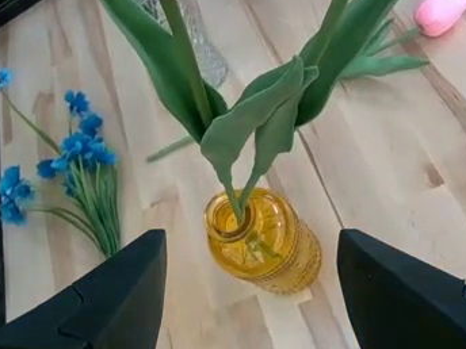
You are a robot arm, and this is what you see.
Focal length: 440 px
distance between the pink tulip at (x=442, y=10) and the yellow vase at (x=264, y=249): 26.2cm
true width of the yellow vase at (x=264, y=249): 5.9cm
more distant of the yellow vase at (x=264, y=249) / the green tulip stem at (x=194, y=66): The yellow vase
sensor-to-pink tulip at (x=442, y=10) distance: 37.1cm
